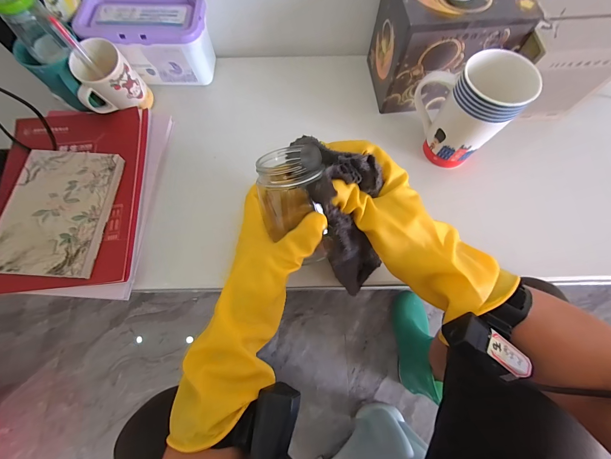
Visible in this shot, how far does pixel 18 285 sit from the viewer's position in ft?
1.157

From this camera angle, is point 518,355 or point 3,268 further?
point 3,268

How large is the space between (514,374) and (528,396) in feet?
0.371

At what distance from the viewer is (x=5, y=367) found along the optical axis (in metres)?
0.770

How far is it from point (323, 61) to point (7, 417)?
1.114 m

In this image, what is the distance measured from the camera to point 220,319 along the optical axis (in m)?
0.237

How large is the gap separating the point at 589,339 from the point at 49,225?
614 mm

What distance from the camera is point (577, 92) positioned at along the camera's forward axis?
1.344ft

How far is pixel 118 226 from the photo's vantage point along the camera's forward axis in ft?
1.265

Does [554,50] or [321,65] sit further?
[321,65]

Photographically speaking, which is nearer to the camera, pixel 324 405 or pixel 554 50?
pixel 554 50

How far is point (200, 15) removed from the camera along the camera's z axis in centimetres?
40.2

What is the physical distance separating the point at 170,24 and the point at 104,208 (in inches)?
11.31

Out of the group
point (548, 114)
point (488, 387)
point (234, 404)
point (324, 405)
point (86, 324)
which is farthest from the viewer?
point (86, 324)

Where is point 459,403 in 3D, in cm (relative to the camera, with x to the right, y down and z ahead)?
(19.2, 21.7, 34.0)

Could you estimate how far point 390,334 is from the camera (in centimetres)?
72.4

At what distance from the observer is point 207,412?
0.210 m

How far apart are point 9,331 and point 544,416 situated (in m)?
1.196

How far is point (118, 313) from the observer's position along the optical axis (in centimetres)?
75.5

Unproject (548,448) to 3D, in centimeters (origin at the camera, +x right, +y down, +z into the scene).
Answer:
(25.0, 22.6, 28.0)

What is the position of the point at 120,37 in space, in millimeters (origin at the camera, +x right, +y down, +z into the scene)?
(-264, -273, 388)

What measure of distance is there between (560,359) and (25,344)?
1.228 m

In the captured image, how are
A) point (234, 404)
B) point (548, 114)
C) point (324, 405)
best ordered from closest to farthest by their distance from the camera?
1. point (234, 404)
2. point (548, 114)
3. point (324, 405)
